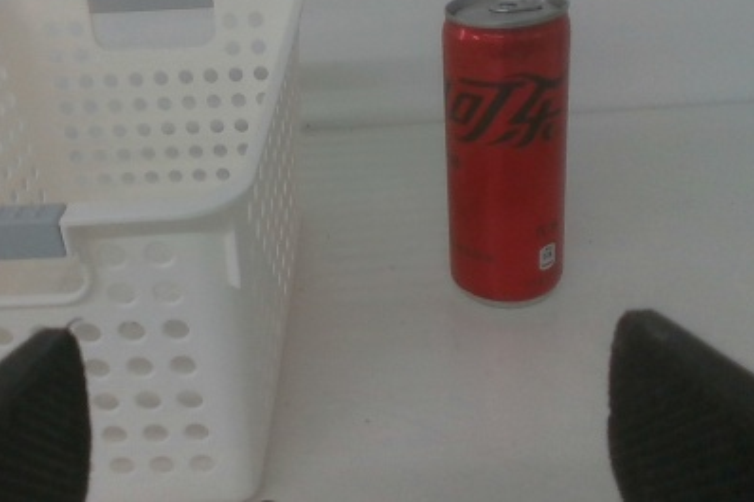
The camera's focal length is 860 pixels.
[INFO] the red cola can @ (504,25) L-R distance from jaws (centimeters): 7.2 right
[INFO] fingertips to the red cola can @ (504,25) along approach axis (centimeters): 25.2
